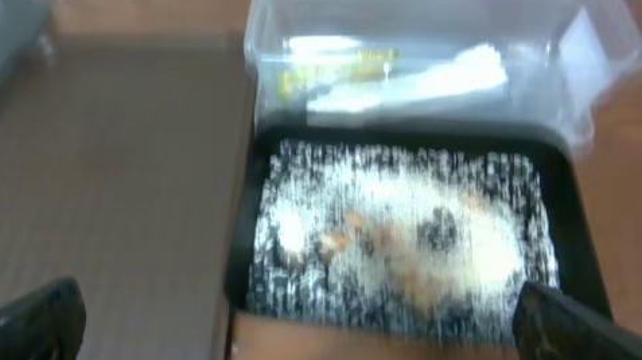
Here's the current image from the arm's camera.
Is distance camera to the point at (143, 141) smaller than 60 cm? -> Yes.
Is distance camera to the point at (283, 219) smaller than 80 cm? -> Yes.
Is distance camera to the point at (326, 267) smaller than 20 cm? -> No.
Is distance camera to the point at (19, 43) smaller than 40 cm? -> No.
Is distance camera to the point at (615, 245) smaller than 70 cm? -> Yes.
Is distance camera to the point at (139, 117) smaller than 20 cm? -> No.
